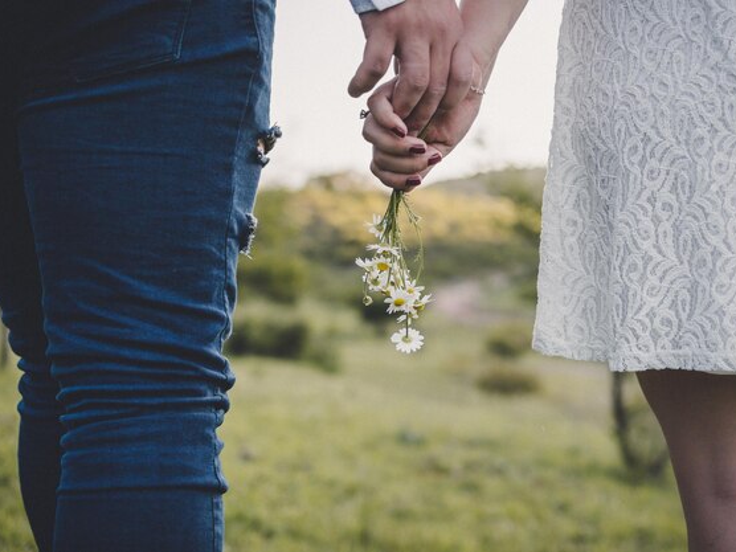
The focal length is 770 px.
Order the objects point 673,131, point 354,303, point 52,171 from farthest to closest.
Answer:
point 354,303
point 673,131
point 52,171

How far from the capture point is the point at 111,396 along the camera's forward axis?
78cm

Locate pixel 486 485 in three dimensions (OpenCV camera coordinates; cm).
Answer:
(59, 104, 380)

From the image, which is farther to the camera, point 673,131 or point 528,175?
point 528,175

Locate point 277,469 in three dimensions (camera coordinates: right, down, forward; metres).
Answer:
(-0.45, 0.96, 3.82)

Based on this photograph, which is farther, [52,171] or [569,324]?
[569,324]

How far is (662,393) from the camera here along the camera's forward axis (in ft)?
3.48

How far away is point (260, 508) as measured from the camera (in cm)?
292

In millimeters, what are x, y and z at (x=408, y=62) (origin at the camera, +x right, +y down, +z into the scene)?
(54, -287, 1035)

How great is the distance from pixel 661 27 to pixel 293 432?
399 centimetres

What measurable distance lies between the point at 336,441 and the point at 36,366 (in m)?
3.61

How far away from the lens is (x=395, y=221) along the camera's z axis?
126cm

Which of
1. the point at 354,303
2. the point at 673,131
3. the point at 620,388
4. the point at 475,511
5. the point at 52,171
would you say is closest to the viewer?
the point at 52,171

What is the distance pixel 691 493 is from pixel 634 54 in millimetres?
593

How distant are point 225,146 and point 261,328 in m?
6.88

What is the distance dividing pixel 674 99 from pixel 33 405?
0.96m

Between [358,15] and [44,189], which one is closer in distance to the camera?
[44,189]

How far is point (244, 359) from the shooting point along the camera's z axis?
7360 millimetres

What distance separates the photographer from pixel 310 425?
491 centimetres

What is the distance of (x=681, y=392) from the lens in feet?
3.39

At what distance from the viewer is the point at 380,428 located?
499 cm

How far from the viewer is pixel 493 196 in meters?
4.96

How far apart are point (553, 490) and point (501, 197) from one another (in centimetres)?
183
